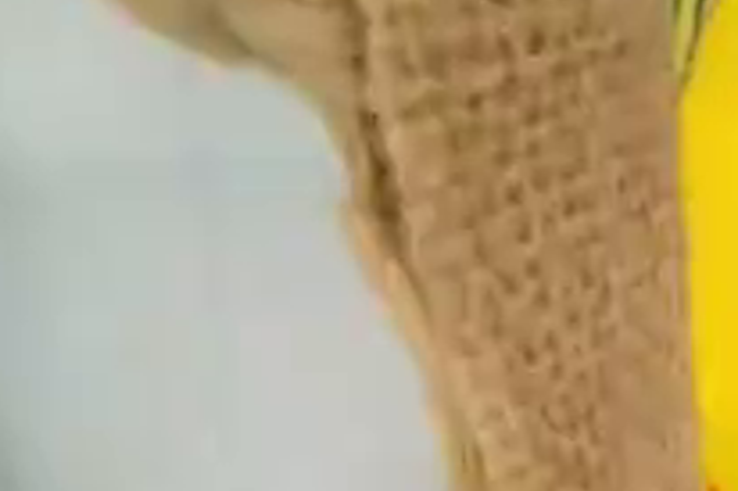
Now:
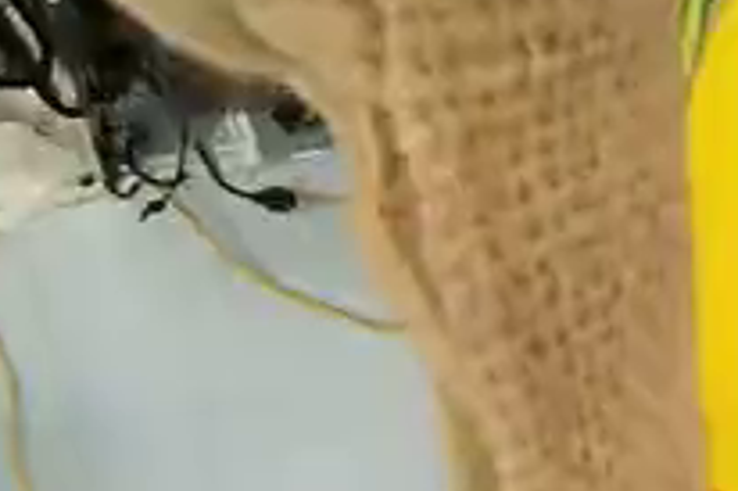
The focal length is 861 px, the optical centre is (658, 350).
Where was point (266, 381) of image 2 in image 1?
[213, 150]
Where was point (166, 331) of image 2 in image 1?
[110, 82]
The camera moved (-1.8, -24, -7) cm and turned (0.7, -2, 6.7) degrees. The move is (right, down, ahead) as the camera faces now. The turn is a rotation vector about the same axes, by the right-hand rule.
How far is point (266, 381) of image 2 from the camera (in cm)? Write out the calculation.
Same point in image 1: (213, 150)
Lens distortion: small
Without the rotation = (213, 150) rotated by (-0.7, 2, -6.7) degrees = (232, 215)
Parallax in y = 215 − 381 = -166 px
Pixels from centre = 215 − 350 = -135 px
Depth = (focal length × move down − pixels from centre × move ahead) ÷ parallax = (861 × (-24) − (-135) × (-7)) ÷ (-166) = (-20664 − 945) ÷ (-166) = -21609 ÷ (-166) = 130.2 cm
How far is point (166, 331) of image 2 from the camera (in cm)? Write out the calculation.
Same point in image 1: (110, 82)
Lens distortion: small
Without the rotation = (110, 82) rotated by (-0.7, 2, -6.7) degrees = (127, 161)
Parallax in y = 161 − 331 = -170 px
Pixels from centre = 161 − 350 = -189 px
Depth = (focal length × move down − pixels from centre × move ahead) ÷ parallax = (861 × (-24) − (-189) × (-7)) ÷ (-170) = (-20664 − 1323) ÷ (-170) = -21987 ÷ (-170) = 129.3 cm
